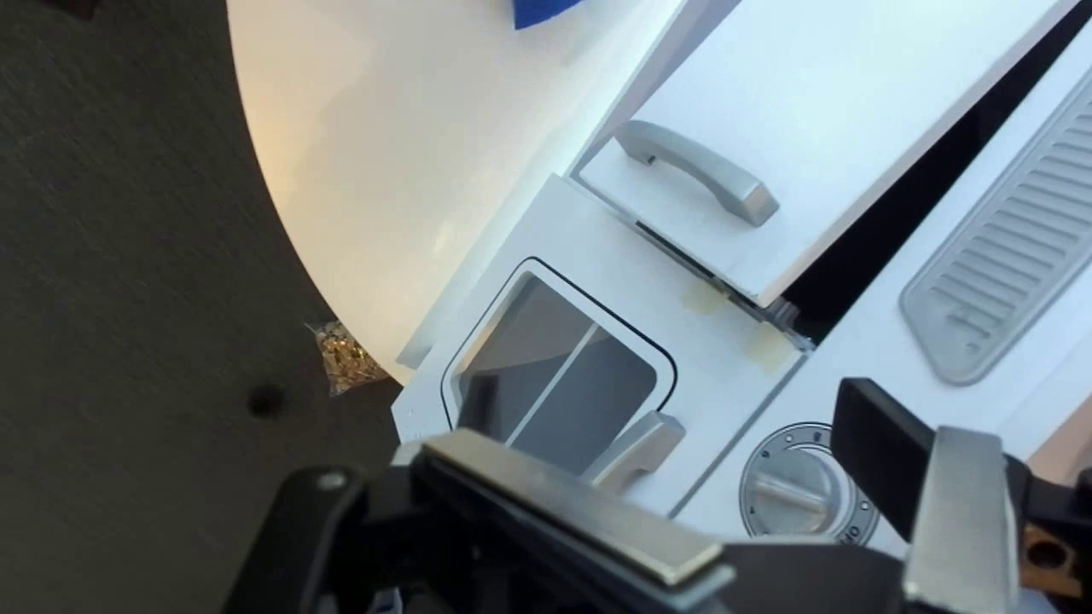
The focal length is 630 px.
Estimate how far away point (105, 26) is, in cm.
100.2
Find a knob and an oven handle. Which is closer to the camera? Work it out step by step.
Knob: pixel (792, 490), depth: about 25.2 cm
Oven handle: pixel (635, 453), depth: about 30.5 cm
Comparison: 25.2 < 30.5
Closer to the camera: knob
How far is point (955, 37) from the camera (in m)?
0.260
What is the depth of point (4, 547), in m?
1.336
